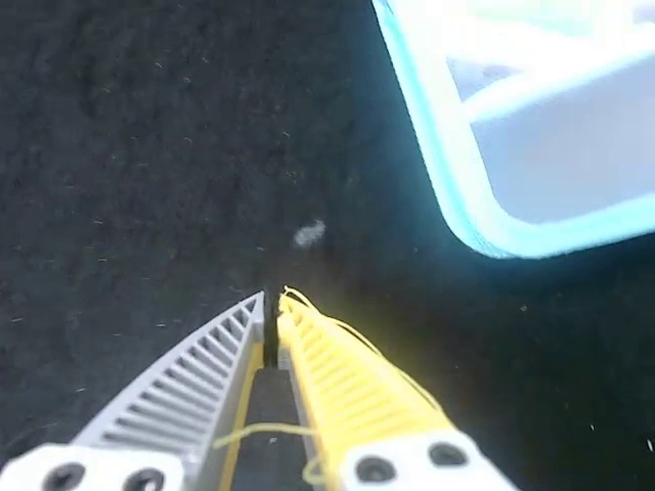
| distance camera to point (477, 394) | 6 inches. |
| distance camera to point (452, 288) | 7 inches. |
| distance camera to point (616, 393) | 6 inches. |
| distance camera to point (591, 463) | 6 inches. |
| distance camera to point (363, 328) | 7 inches. |
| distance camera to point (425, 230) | 7 inches. |
